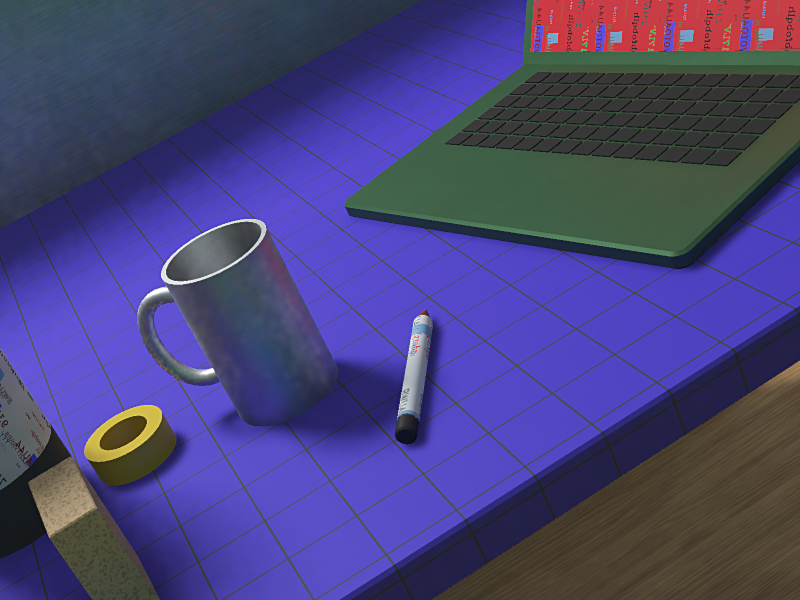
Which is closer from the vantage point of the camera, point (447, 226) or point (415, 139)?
point (447, 226)

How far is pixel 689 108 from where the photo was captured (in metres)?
0.854

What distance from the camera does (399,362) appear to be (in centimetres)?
74.7

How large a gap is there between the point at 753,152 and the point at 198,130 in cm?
67.2

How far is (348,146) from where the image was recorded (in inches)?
42.54

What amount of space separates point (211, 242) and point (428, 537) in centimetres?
24.6

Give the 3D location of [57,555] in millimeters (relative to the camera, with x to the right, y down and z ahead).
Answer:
(-194, 145, 716)

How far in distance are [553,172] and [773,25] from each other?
181 mm

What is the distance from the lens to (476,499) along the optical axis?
611 millimetres

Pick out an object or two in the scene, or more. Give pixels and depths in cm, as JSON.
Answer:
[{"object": "box", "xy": [89, 535], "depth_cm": 59.8}]

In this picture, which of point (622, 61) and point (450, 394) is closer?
point (450, 394)

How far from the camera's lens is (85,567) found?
0.602m

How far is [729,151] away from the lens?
77.9 centimetres

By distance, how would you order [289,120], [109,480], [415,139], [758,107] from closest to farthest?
[109,480] < [758,107] < [415,139] < [289,120]

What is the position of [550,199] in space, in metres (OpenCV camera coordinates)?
(0.098, -0.065, 0.821)

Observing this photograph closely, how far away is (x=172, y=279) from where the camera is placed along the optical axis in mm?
732

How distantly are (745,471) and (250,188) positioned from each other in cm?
82.1

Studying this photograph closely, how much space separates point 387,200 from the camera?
922 mm
